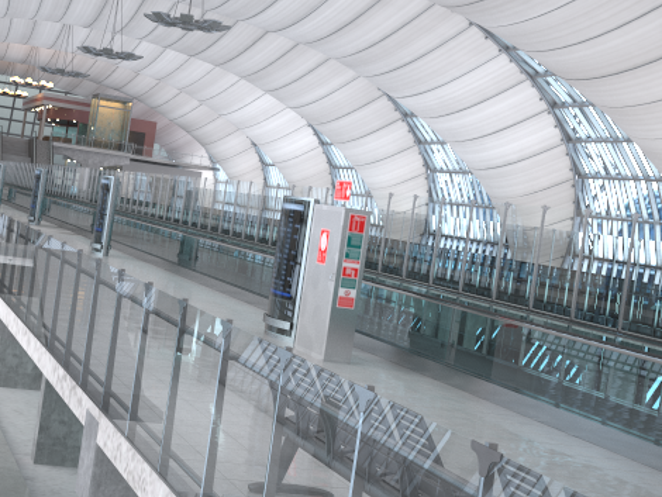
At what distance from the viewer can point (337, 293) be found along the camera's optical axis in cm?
1467

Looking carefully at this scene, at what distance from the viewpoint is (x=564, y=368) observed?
12.3 m

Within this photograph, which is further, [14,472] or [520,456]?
[14,472]

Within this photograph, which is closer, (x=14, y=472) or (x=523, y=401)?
(x=523, y=401)

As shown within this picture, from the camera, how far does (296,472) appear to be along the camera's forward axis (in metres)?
5.38

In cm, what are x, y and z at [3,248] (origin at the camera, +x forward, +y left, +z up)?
(1675, 446, 0)

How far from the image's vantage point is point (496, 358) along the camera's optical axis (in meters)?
13.5

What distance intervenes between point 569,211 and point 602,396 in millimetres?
4171

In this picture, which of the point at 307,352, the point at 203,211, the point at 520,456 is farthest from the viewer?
the point at 203,211

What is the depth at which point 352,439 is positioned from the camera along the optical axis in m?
4.86

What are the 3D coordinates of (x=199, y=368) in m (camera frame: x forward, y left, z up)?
(6.98, 0.74, -0.67)

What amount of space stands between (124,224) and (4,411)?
22.4 feet

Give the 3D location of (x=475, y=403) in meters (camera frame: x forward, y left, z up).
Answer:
(13.03, -1.47, -1.58)

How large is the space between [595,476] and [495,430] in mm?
1669

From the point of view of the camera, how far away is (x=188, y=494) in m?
6.87

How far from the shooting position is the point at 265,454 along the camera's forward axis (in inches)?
227

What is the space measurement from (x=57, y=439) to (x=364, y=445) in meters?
25.7

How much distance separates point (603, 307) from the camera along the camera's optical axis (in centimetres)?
1448

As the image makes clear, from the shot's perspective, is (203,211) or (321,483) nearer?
(321,483)

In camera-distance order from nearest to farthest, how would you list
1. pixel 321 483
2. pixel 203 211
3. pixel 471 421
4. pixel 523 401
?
pixel 321 483 → pixel 471 421 → pixel 523 401 → pixel 203 211

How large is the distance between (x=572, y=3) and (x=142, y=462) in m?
42.5

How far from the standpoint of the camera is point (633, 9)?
155 ft

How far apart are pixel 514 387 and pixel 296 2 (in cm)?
5170
